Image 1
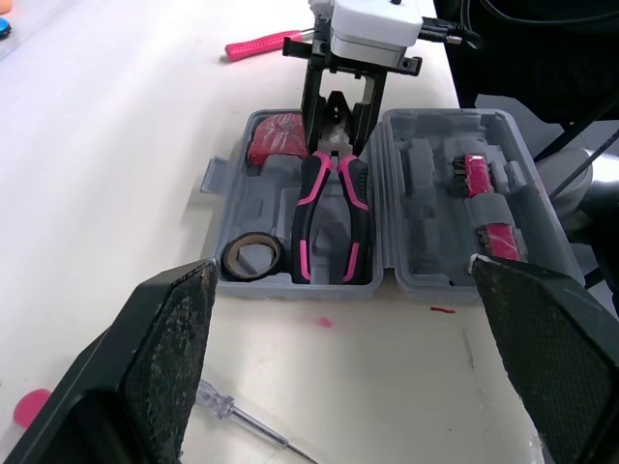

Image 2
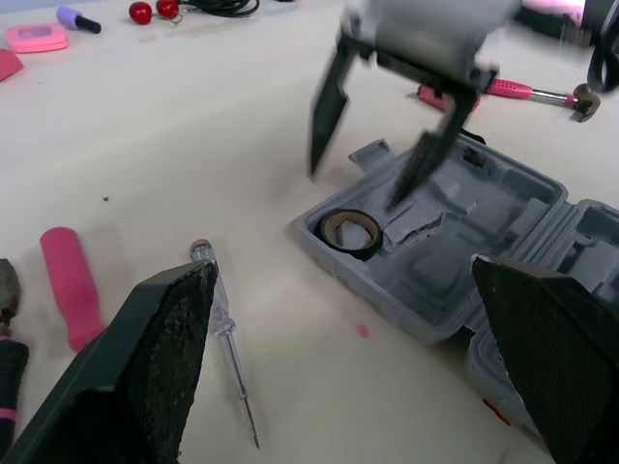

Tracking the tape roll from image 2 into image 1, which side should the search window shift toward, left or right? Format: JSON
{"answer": "left"}

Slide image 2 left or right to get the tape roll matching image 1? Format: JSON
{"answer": "left"}

